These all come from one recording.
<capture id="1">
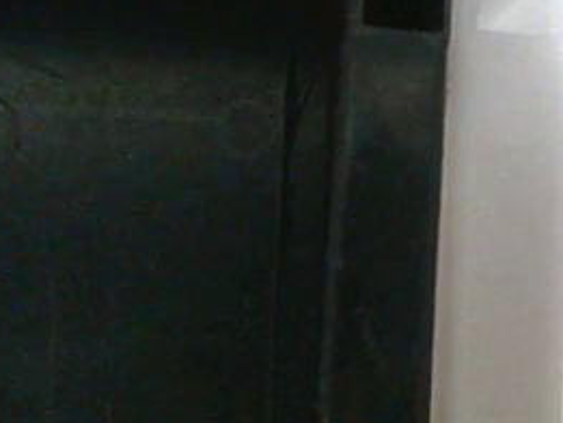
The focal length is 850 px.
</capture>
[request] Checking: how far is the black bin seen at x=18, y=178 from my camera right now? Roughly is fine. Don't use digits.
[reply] One hundred forty-six millimetres.
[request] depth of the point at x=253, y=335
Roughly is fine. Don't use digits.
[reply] One hundred forty-three millimetres.
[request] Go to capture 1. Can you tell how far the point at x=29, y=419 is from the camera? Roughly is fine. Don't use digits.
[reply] One hundred forty-three millimetres.
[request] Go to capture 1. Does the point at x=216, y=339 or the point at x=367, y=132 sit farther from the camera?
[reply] The point at x=216, y=339.
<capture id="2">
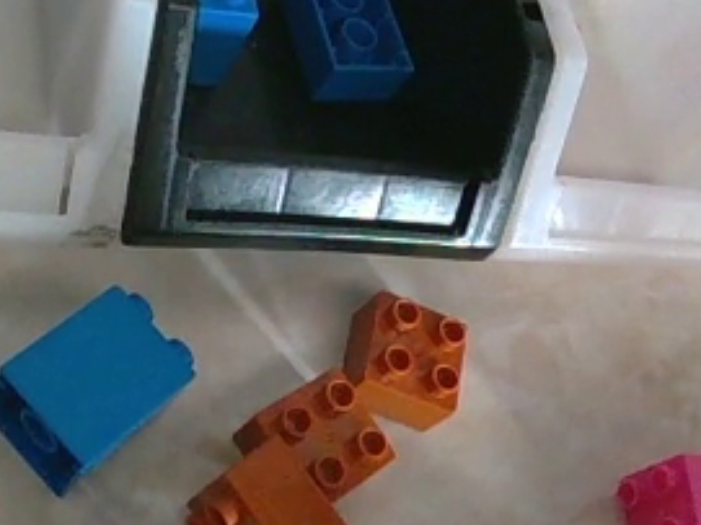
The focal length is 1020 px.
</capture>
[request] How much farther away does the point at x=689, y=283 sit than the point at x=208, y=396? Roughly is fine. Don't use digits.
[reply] One hundred twelve millimetres.
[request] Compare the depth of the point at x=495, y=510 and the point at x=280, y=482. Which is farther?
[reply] The point at x=495, y=510.
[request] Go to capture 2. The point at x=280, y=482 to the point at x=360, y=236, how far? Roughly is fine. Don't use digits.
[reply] Eighty-one millimetres.
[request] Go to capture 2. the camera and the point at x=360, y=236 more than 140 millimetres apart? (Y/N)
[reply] Y.
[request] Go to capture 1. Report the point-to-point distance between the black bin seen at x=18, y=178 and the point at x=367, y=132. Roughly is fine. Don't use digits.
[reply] Ninety-two millimetres.
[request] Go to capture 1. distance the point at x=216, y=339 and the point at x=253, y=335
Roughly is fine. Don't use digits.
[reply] Six millimetres.
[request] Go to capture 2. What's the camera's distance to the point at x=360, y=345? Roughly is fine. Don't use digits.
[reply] Three hundred nine millimetres.
